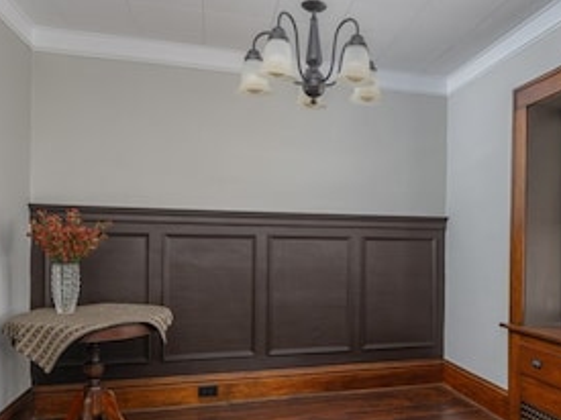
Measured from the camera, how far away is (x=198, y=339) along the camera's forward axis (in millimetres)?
4283

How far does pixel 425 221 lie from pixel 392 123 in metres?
0.90

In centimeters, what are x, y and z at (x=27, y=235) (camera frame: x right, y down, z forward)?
(-166, 20, 413)

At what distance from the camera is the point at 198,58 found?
14.5ft

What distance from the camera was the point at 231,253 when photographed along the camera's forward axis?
14.4 feet

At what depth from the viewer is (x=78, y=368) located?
164 inches

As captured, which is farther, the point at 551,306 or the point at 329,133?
the point at 329,133

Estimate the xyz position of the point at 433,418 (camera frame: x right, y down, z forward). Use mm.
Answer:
(1099, 1493, 3522)

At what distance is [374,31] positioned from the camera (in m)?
3.75

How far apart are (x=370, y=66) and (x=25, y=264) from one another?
117 inches

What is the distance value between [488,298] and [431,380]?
109 cm

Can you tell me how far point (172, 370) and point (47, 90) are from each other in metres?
2.22

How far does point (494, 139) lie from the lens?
12.4ft

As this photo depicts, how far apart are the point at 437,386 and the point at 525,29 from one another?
9.60 ft

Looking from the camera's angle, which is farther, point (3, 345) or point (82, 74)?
point (82, 74)

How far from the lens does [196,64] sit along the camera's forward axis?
4446mm

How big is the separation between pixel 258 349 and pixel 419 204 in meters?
1.85

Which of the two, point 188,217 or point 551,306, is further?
point 188,217

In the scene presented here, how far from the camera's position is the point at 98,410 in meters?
3.39

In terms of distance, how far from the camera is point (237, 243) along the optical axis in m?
4.41

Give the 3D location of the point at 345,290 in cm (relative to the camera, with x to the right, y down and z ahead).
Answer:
(59, 69, 444)
